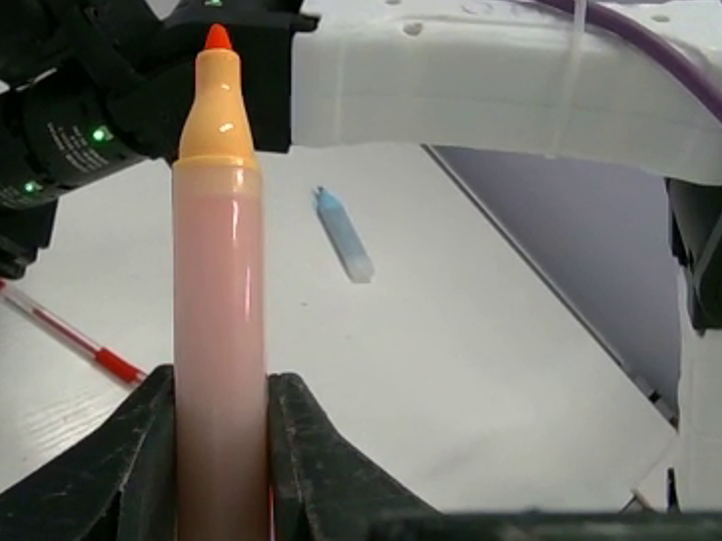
Q: What is the distance between the camera and the point at [92, 310] (inches)? Answer in a sentence.
A: The camera is separated from the point at [92, 310] by 20.2 inches.
Q: Check: the point at [340, 354] nearer than 13 inches to camera?
A: no
Q: What's the camera's distance to the point at [54, 318] (inches)? Answer in a sentence.
A: The point at [54, 318] is at a depth of 19.2 inches.
Q: Report the point-to-point distance between the point at [214, 468] and the point at [42, 116]. Report lengths in inches. Answer in a sentence.
A: The vector from the point at [214, 468] to the point at [42, 116] has a length of 11.0 inches.
Q: Tell me the distance from the viewpoint to the point at [178, 332]. Report lengths in inches. Answer in a sentence.
A: The distance between the camera and the point at [178, 332] comes out to 4.8 inches.
